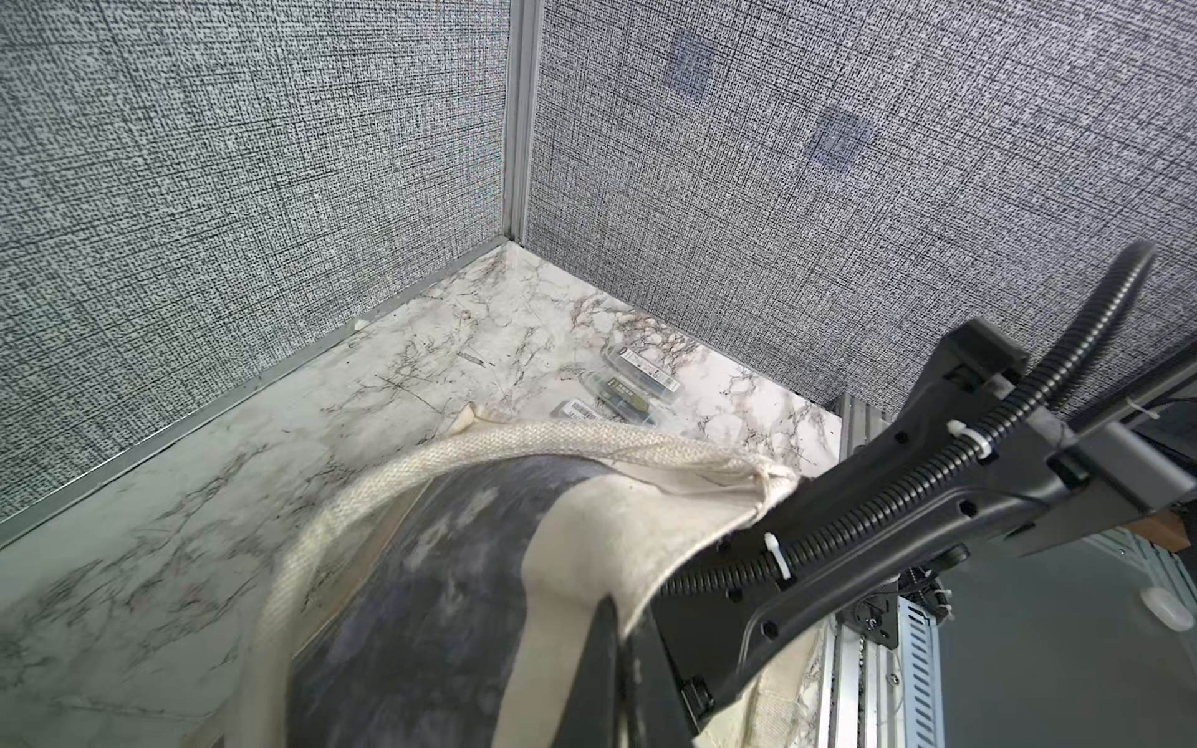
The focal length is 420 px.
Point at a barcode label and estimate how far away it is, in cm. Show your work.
Location: (629, 354)
Edges: (622, 351), (677, 389)
Size in the image = √((677 - 622)² + (389 - 351)²) = 67 px
Physical size ≈ 10.6 cm
Distance = focal length · physical size / size in the image = 420 · 10.6 / 67 = 66.4 cm
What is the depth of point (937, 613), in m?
0.489
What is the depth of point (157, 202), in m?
0.359
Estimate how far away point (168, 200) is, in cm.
36.5
